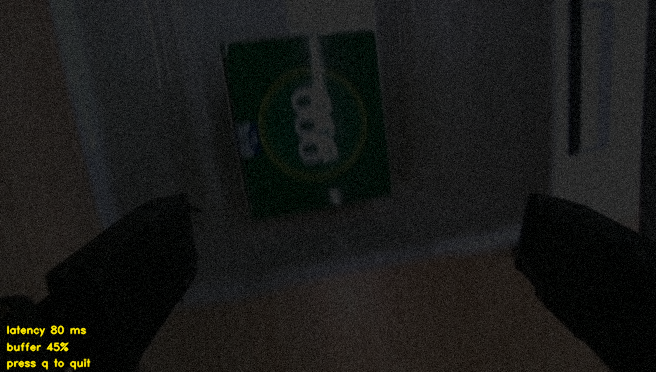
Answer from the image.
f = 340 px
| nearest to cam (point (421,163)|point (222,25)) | point (222,25) |
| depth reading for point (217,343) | 25.2 cm |
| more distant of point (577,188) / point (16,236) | point (577,188) |
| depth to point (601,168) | 30.0 cm |
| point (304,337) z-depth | 26.5 cm |
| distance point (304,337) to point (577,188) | 27.1 cm |
